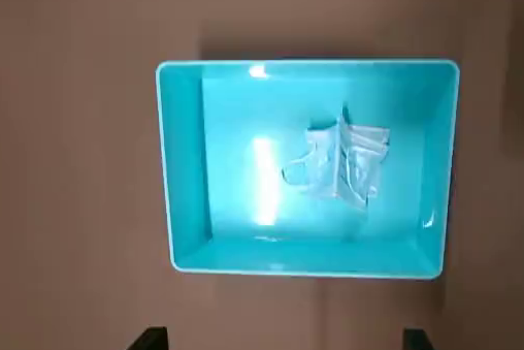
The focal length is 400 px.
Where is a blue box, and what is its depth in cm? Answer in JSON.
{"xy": [235, 118], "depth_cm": 53.4}
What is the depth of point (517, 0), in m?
0.476
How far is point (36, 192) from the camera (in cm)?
57.8
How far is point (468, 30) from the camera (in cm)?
48.8
